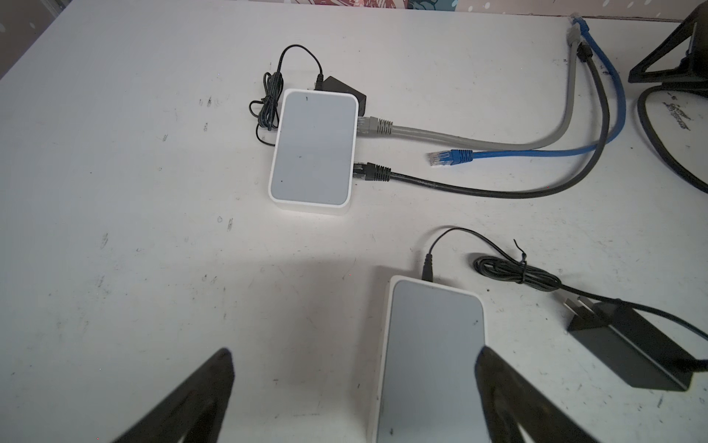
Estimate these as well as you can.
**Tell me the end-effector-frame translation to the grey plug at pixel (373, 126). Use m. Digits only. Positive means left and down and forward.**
[-0.022, -0.054, 0.180]

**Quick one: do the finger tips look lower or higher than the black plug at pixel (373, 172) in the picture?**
lower

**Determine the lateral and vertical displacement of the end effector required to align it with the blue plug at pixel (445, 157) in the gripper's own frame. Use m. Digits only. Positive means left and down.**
[-0.098, -0.024]

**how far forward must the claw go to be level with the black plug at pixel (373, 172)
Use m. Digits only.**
0.152

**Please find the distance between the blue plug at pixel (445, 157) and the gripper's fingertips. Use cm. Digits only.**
21.4

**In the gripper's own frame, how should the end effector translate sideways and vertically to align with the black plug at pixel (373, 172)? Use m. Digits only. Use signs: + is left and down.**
[-0.021, -0.021]

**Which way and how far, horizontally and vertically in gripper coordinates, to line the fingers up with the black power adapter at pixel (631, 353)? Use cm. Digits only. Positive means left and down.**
[-18.3, 5.9]

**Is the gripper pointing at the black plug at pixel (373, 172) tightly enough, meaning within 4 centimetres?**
yes

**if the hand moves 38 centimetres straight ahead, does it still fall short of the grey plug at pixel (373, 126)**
no

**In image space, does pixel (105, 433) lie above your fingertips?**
no

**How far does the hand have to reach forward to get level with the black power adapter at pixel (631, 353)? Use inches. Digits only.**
1.7

